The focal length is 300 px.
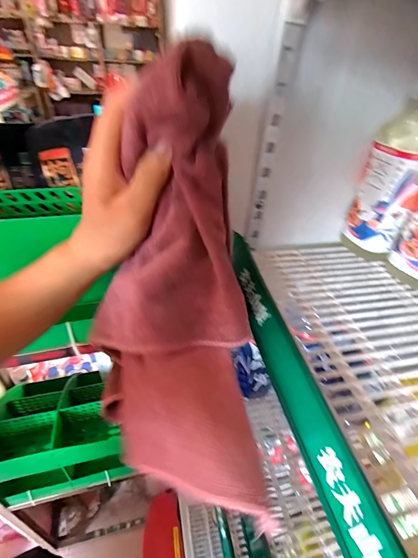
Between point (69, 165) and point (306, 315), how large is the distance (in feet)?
1.322

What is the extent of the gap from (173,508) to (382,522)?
3.277ft

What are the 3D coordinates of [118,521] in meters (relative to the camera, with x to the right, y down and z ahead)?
(-0.367, 0.986, 1.201)

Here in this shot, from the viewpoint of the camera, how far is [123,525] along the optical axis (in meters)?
1.192

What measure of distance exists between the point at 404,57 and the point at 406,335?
26.2cm

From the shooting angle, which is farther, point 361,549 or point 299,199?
point 299,199

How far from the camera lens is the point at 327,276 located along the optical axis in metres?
0.329

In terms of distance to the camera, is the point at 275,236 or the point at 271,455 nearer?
the point at 275,236

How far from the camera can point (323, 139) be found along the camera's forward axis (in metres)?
0.311

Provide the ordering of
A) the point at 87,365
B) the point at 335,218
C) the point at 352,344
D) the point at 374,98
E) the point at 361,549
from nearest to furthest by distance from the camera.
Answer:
the point at 361,549 < the point at 352,344 < the point at 374,98 < the point at 335,218 < the point at 87,365

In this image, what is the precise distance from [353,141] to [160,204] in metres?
0.238

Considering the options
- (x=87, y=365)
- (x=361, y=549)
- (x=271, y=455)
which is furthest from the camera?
(x=87, y=365)

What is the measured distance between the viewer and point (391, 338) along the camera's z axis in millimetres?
264

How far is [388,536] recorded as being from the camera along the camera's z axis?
0.457 ft

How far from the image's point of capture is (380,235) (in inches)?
13.12

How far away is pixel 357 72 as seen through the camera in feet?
0.925

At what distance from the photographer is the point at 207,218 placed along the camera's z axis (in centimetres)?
20.4

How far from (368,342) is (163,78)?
0.825 feet

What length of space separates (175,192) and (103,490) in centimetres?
150.7

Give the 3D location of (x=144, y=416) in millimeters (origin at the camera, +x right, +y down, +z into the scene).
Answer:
(-45, 97, 208)

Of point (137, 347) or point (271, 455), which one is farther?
point (271, 455)

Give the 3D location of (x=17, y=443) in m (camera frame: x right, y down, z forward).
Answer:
(-0.481, 0.414, 0.744)

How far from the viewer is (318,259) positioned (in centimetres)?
35.5
